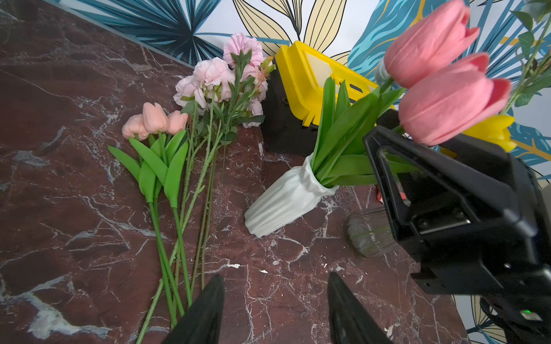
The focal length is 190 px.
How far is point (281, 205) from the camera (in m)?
0.258
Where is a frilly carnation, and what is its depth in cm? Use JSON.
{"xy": [241, 48], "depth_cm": 36.2}
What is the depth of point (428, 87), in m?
0.109
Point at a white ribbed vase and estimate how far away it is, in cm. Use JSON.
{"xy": [286, 199], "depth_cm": 24.8}
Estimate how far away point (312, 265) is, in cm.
38.4
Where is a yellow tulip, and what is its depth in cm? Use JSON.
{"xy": [491, 130], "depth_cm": 14.3}
